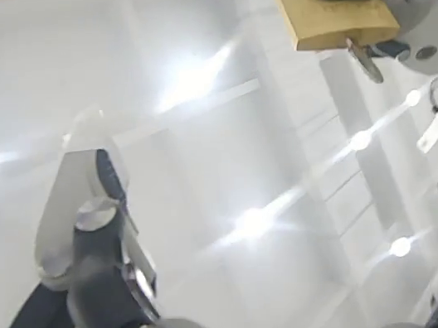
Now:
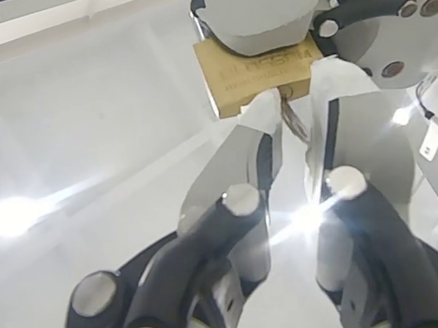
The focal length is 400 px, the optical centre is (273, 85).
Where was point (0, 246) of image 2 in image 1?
out of view
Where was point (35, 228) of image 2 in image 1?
out of view
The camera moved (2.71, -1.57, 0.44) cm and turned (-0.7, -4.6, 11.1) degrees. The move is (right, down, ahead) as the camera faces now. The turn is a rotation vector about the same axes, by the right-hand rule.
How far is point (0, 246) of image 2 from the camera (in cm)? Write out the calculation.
Same point in image 1: out of view, so can't triangulate
Depth by eye ≈ 251.5 cm
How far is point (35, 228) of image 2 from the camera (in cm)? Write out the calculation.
Same point in image 1: out of view, so can't triangulate
Depth by eye ≈ 263.9 cm
